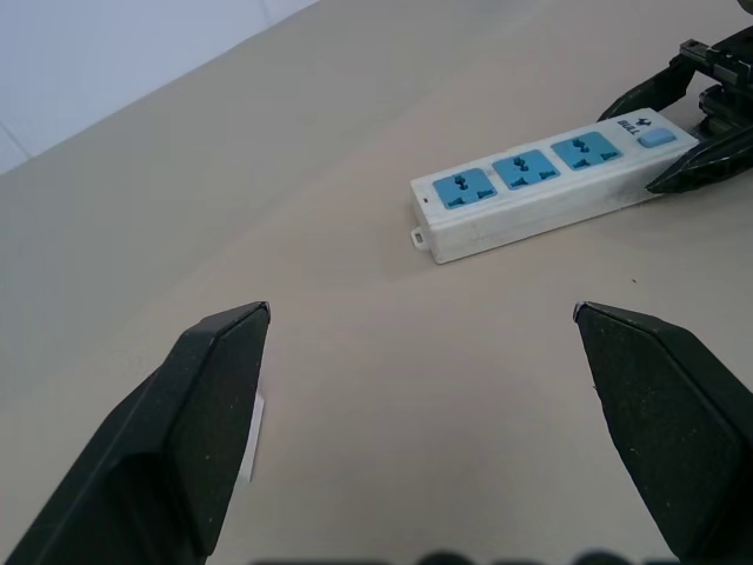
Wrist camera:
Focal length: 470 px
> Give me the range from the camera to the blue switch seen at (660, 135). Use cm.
Approx. 28.2 centimeters.
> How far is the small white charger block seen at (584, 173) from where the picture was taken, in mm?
Approx. 281 millimeters.
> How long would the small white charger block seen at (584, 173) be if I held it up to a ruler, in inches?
Approx. 6.8 inches.
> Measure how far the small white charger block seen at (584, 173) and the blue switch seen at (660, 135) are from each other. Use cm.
Approx. 5.4 centimeters.
